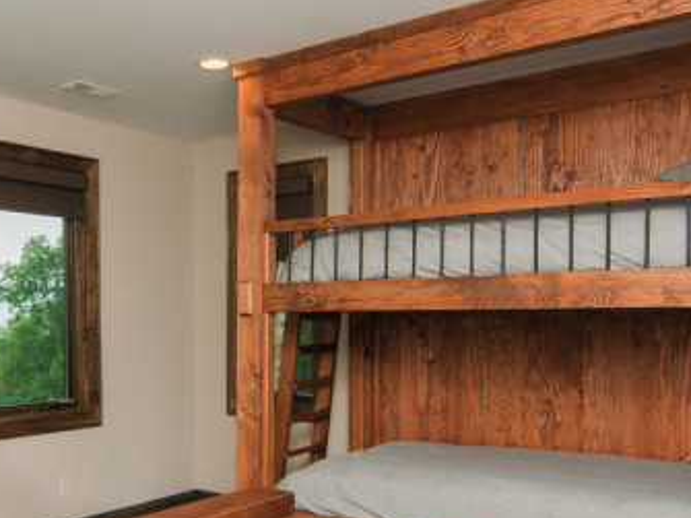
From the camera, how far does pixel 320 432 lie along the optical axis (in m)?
4.58

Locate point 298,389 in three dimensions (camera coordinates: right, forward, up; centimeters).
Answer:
(-25, 418, -67)

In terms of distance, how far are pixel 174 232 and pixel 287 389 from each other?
1686mm

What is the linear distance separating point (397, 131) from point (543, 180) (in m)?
0.80

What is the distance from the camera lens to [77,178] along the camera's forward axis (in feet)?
14.5

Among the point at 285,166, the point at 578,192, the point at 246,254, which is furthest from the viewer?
the point at 285,166

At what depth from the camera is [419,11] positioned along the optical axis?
127 inches

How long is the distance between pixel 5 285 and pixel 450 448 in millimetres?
2416

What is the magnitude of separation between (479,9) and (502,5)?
0.08 m

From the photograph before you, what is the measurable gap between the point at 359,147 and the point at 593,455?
1.94m

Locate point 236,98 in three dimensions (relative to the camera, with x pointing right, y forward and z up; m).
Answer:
(-0.58, 4.24, 0.83)

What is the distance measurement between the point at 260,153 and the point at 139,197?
1561mm

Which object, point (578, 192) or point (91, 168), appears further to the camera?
point (91, 168)

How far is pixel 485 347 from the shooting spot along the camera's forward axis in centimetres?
431

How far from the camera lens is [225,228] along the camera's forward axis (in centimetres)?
516

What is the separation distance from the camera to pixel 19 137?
4.10m

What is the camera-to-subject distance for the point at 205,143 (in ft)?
17.3

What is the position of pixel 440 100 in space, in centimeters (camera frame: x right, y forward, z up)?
(44, 444, 80)

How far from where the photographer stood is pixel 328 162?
15.9ft

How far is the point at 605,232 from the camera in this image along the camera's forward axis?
116 inches

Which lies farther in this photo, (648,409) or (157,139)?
(157,139)

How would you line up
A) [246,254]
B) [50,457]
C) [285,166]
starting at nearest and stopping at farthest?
[246,254], [50,457], [285,166]

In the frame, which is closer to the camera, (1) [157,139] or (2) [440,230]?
(2) [440,230]
